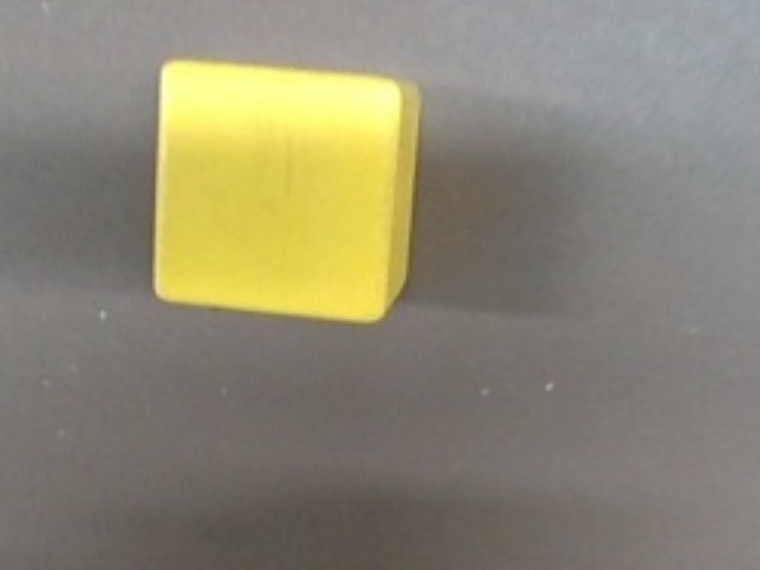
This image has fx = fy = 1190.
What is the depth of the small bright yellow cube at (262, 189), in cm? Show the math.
Physical size ≈ 5.2 cm
Edge pixels: (160, 182), (410, 201)
Size in the image = √((410 − 160)² + (201 − 182)²) = 251 px
Distance from the camera = focal length × physical size / size in the image = 1190 × 5.2 / 251 = 24.7 cm
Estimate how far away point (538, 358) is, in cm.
29.6
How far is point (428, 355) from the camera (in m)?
0.298
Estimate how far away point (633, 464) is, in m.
0.301
